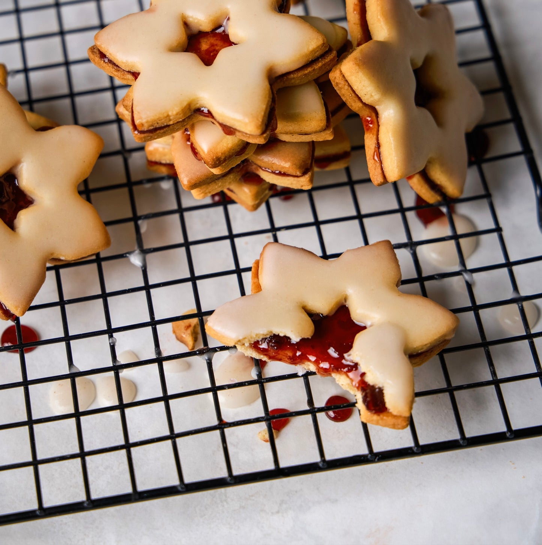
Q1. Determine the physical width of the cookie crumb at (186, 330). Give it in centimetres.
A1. 0.9 centimetres.

